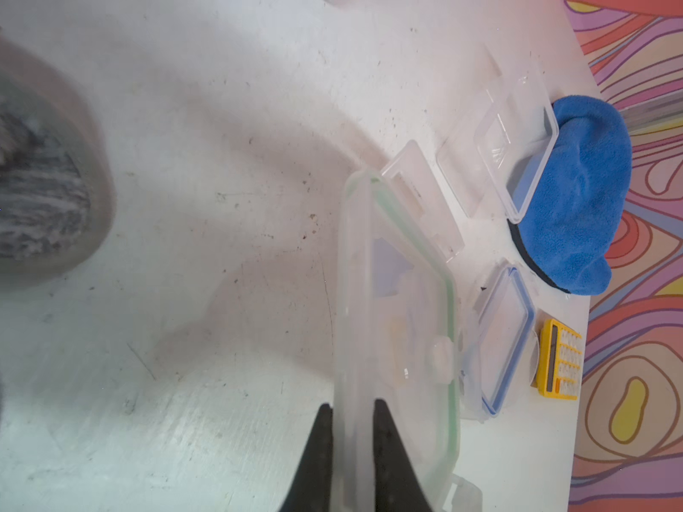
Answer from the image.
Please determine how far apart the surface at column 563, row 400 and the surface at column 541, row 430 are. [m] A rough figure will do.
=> 0.07 m
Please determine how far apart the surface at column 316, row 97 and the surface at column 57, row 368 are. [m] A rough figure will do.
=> 0.18 m
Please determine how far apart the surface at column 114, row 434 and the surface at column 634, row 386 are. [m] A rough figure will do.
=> 0.63 m
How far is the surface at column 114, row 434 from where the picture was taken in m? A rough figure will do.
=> 0.13 m
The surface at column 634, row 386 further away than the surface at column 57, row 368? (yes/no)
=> yes
